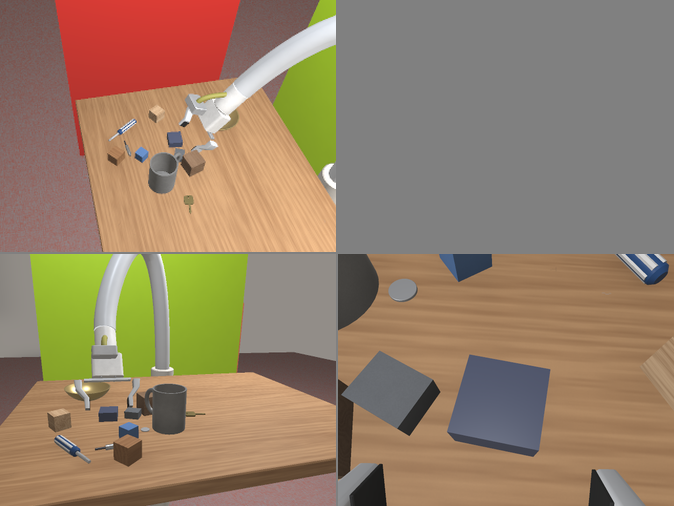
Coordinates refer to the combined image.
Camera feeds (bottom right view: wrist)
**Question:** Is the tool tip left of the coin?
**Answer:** no

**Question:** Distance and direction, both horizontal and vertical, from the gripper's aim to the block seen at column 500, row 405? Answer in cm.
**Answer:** 0.6 cm right and 3.4 cm up

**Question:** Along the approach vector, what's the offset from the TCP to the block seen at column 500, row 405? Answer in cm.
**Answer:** ~1.1 cm

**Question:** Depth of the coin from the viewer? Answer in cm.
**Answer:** ~16.5 cm

